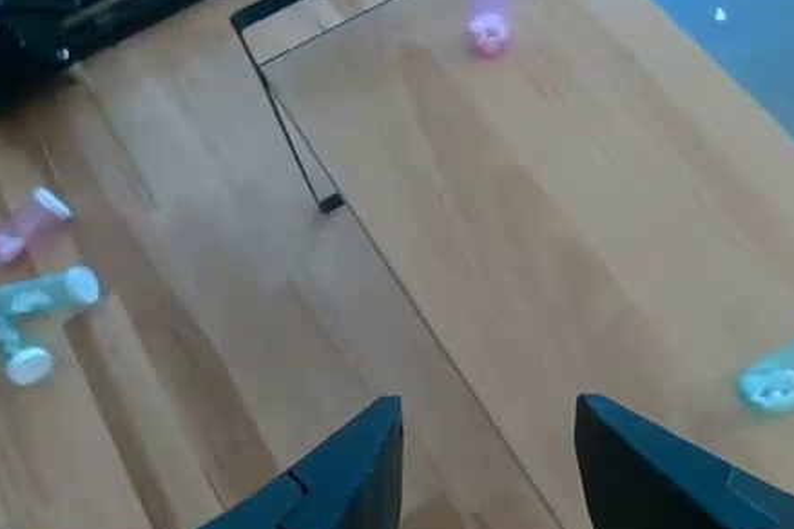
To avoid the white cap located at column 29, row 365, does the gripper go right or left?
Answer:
Right
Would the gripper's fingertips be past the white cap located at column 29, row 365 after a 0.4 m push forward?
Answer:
Yes
